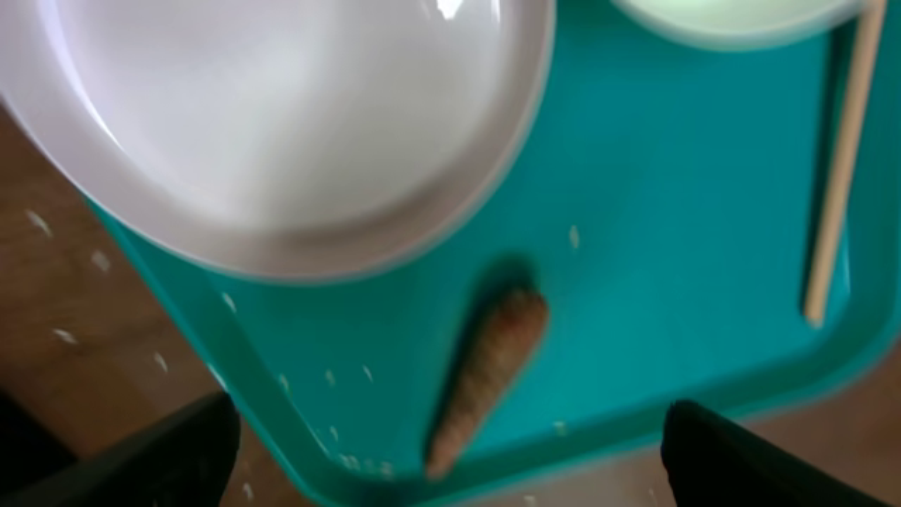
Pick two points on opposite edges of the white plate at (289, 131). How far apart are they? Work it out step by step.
Actual size: about 17.7 cm
Edges: (34, 139), (523, 139)
Size in pixels = 523 - 34 = 489 px
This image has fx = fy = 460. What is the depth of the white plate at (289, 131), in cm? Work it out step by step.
Distance from the camera = focal length * actual size / size in pixels = 460 * 17.7 / 489 = 16.7 cm
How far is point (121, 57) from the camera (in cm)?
15.9
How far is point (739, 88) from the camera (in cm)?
17.5
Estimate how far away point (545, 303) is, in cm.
20.6
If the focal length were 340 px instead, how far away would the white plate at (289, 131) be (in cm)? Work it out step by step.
Distance from the camera = focal length * actual size / size in pixels = 340 * 17.7 / 489 = 12.3 cm
